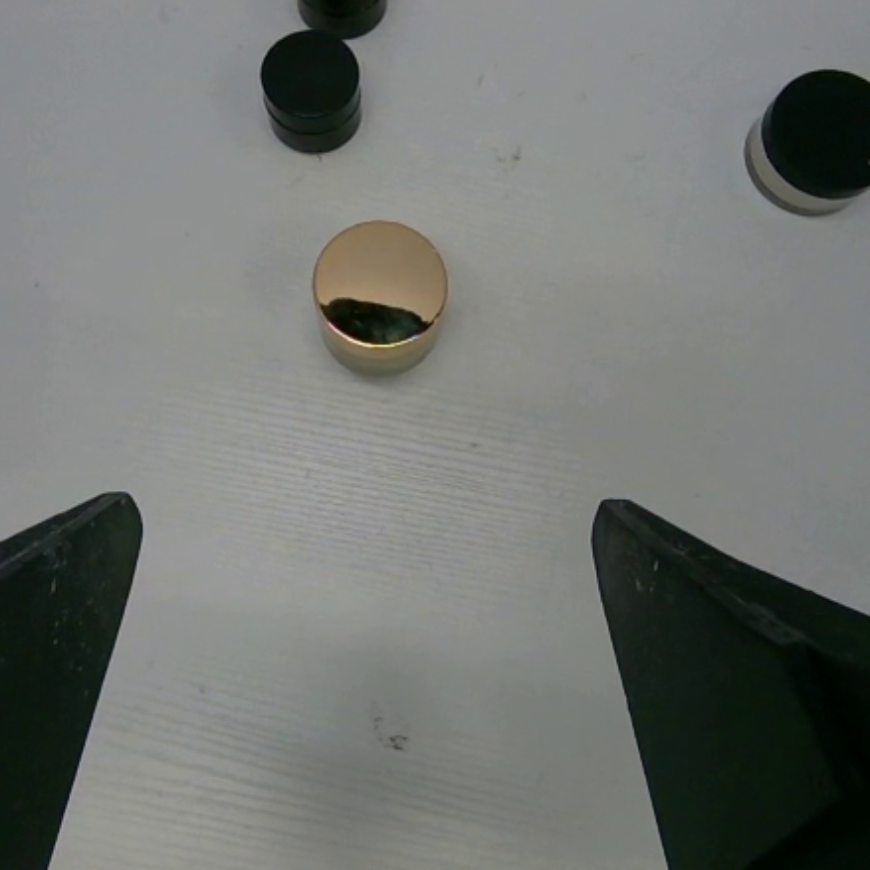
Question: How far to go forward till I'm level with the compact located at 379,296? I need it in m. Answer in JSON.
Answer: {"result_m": 0.154}

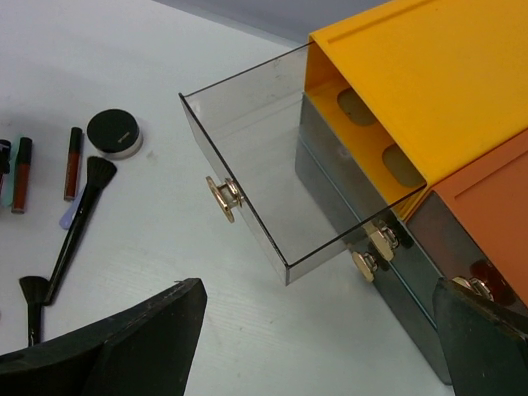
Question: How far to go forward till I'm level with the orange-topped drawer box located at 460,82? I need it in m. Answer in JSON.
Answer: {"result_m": 0.223}

